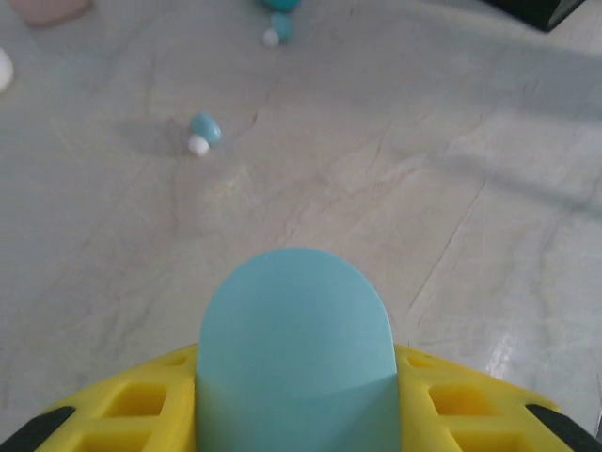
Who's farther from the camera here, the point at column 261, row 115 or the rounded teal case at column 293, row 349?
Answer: point at column 261, row 115
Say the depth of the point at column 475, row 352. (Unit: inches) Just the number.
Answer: 6.9
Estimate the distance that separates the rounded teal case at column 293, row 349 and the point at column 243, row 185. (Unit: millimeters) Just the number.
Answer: 162
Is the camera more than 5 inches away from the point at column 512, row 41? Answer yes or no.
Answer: yes
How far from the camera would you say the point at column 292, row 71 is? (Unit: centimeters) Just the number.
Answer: 26.5
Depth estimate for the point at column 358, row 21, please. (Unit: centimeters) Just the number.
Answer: 29.4
